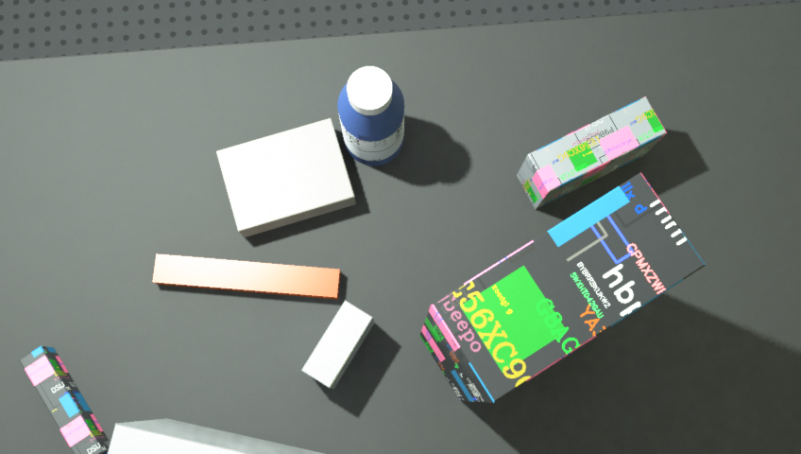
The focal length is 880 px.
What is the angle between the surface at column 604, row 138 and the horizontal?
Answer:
Around 0°
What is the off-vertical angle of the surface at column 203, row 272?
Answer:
Around 90°
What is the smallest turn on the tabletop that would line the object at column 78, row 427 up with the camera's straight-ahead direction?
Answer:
Around 35°
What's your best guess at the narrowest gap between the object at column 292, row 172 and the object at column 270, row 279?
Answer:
Around 2cm
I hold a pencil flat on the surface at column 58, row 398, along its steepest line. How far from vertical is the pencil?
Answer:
Around 90°
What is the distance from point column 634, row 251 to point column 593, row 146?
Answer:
Around 20cm
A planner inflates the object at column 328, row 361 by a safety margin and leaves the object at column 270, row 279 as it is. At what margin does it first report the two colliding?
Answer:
Around 1cm
